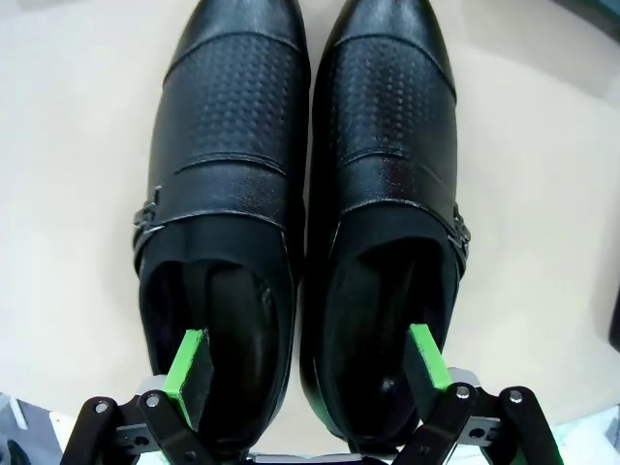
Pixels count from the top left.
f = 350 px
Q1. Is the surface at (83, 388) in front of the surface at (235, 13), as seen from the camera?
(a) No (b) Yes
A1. a

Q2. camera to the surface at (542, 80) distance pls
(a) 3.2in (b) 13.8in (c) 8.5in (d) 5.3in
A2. c

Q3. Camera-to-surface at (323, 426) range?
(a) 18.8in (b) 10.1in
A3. b

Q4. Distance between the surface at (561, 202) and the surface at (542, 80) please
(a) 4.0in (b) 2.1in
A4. a

